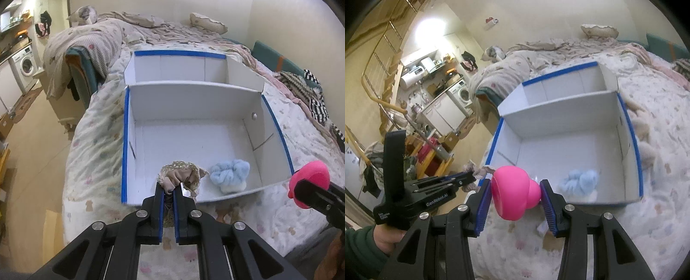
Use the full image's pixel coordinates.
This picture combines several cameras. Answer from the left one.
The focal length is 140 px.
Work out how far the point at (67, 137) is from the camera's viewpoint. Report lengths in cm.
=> Approximately 91.9 cm
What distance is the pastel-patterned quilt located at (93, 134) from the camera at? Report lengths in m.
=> Approximately 0.343 m
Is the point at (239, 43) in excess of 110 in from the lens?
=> No
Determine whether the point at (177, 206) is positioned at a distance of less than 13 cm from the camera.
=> Yes
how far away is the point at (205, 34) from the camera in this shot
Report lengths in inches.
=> Approximately 46.6 in
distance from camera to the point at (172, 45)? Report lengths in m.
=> Approximately 0.940 m
